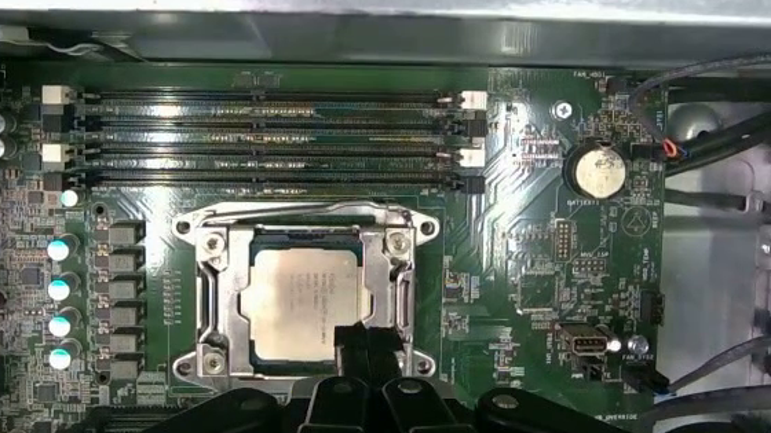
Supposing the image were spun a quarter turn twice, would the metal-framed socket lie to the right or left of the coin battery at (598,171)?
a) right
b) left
a) right
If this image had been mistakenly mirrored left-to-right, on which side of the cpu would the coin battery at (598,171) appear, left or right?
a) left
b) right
a) left
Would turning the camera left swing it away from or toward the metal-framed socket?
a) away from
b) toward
b) toward
